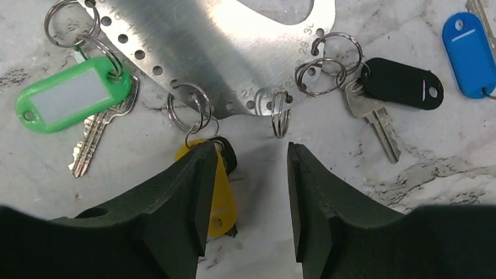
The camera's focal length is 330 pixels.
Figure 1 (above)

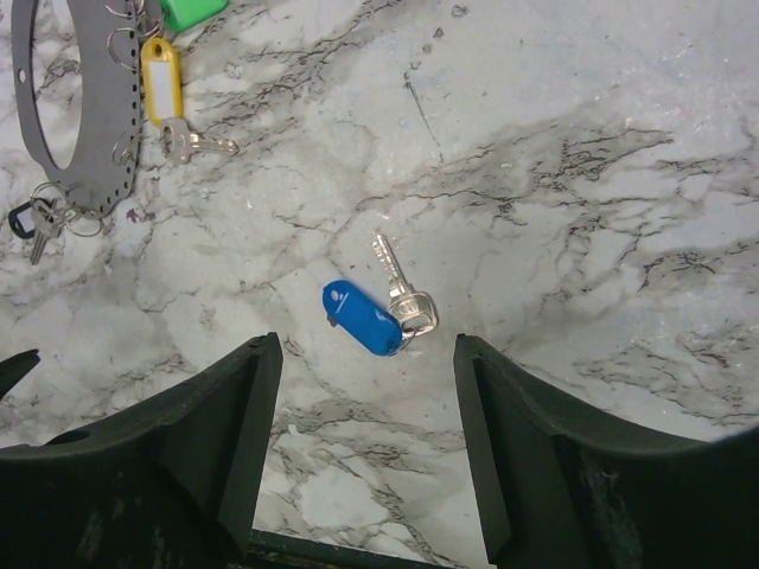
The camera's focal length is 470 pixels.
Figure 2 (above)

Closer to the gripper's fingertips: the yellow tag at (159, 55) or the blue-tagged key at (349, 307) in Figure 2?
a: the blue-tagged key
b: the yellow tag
a: the blue-tagged key
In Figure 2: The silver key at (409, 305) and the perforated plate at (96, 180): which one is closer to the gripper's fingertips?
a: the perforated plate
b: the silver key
b: the silver key
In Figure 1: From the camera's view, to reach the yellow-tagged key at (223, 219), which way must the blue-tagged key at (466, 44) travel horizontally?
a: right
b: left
b: left
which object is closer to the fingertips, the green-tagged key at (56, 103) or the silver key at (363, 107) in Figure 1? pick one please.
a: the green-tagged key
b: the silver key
b: the silver key
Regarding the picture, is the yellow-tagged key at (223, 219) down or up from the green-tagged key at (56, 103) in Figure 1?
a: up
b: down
b: down
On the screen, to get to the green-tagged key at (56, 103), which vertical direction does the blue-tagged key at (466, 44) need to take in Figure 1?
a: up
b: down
b: down
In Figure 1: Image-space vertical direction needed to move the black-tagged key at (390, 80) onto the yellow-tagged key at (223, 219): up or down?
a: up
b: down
b: down
